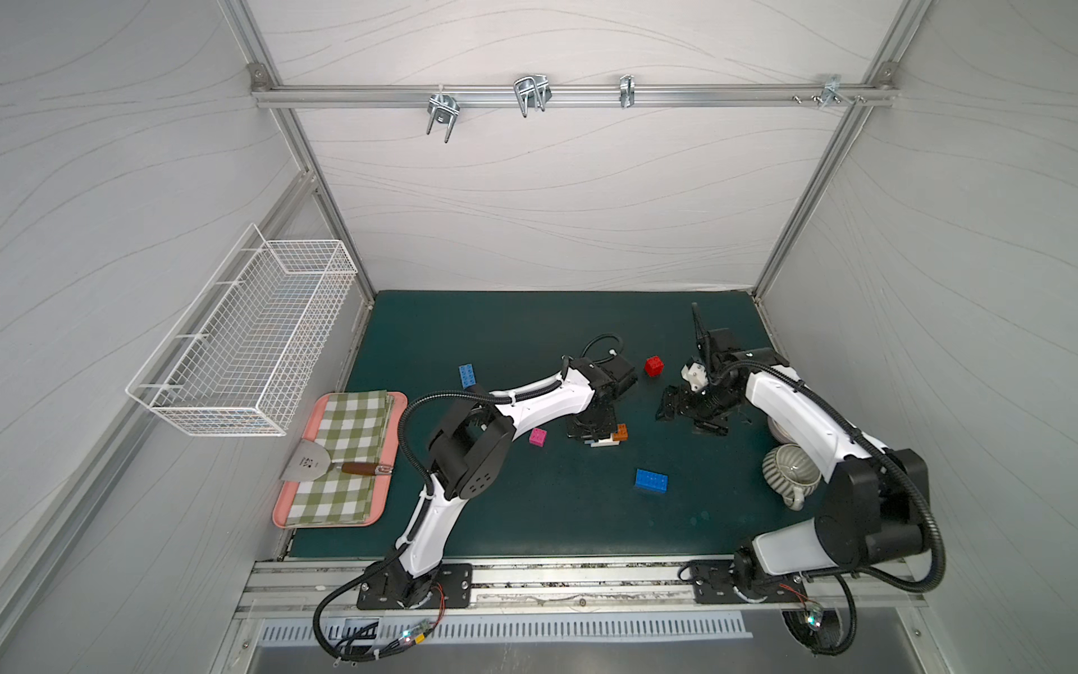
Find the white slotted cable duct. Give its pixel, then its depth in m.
(713, 624), 0.718 m
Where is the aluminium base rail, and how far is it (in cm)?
(585, 583), 76.3 cm
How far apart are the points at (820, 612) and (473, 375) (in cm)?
83.4
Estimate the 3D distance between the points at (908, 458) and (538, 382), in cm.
44.5
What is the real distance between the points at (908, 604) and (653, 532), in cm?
45.6
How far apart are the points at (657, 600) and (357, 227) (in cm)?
109.1
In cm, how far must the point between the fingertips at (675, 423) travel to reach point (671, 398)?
9.7
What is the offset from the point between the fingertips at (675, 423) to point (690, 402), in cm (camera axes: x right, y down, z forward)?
0.3, -5.8, -8.6
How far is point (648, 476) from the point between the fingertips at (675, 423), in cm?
12.6
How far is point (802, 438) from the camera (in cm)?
52.5
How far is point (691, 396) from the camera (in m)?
0.78
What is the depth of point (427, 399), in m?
0.49
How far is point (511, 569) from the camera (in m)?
0.78
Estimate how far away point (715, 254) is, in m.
1.18
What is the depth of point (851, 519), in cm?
44.1
